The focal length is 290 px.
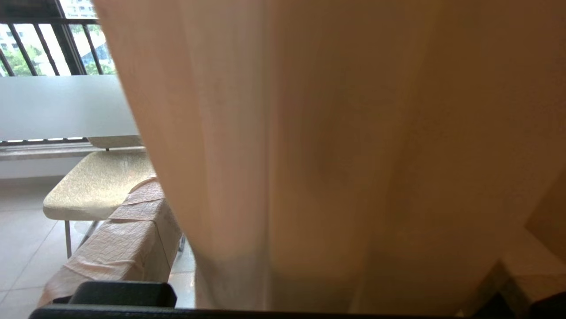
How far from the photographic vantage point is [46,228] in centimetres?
152.0

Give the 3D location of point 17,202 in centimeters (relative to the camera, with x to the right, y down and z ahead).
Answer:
(-159.1, 21.9, 164.8)

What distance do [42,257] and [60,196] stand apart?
17.69 inches

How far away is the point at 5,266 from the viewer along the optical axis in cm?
135.6

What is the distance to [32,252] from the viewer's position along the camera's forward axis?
141.5 cm

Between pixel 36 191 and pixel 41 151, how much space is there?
27.2 cm

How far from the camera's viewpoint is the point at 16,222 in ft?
5.05

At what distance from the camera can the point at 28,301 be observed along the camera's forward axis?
122.8 centimetres

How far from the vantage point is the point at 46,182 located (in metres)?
1.68

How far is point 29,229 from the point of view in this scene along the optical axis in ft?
4.97

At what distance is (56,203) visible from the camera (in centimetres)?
117.2

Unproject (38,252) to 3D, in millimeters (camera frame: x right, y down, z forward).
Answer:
(-1260, 442, 1416)

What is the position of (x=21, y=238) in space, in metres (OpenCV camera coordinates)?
(-1.400, 0.384, 1.471)

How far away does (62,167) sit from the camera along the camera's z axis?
1595mm

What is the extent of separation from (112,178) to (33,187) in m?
0.83
